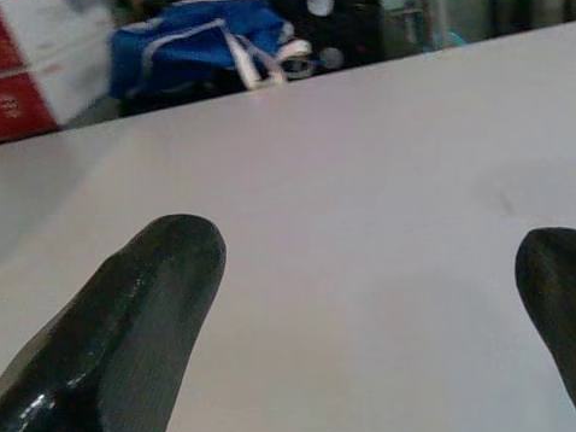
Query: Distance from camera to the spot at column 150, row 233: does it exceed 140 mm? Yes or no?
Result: No.
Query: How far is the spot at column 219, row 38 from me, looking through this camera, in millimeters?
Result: 804 mm.
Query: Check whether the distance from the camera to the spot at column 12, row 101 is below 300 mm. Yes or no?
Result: No.
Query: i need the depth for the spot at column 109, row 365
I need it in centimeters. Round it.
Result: 6 cm.
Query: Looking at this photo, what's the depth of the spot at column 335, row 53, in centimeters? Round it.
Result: 103 cm.
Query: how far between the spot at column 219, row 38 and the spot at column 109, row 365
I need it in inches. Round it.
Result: 32 in.
